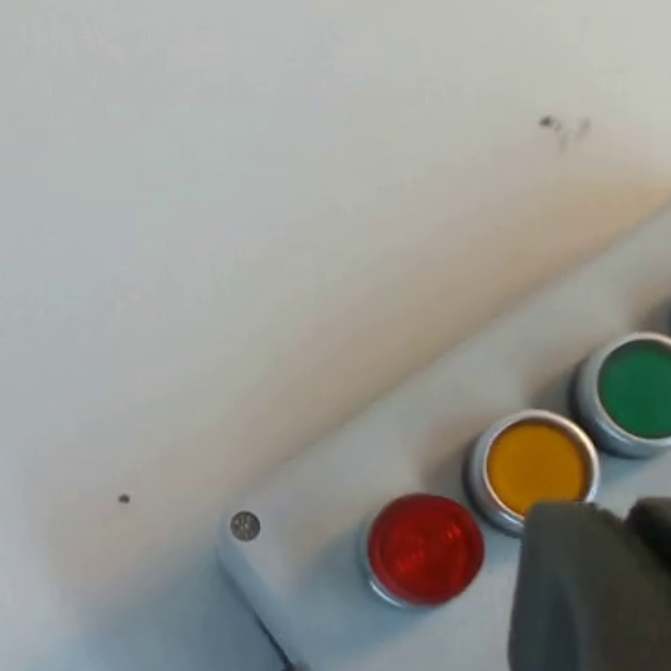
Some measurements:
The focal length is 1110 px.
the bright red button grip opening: 26 mm.
